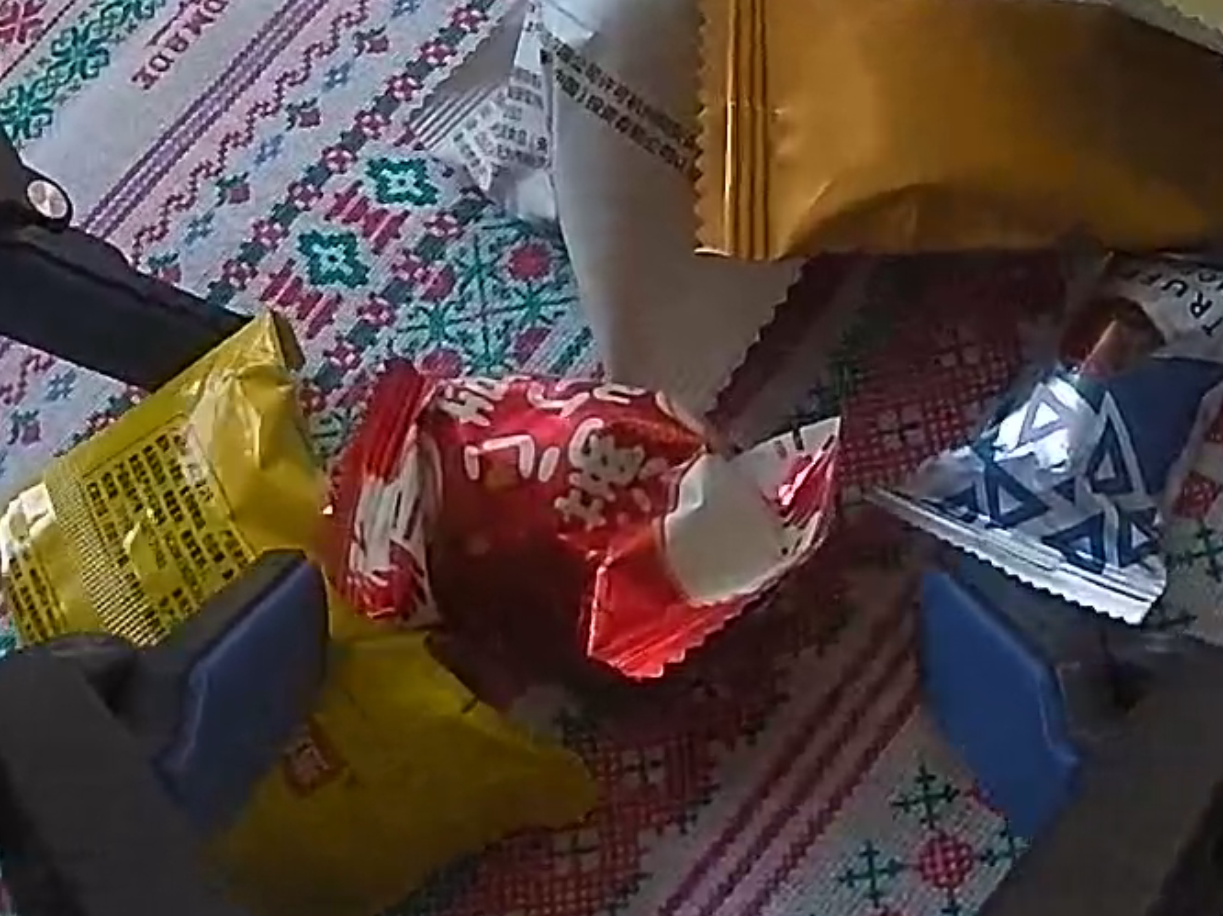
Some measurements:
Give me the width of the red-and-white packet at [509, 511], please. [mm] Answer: 31 mm.
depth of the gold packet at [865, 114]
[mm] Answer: 167 mm.
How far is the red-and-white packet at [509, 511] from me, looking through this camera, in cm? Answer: 16 cm.
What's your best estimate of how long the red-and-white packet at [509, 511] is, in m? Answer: 0.06 m.
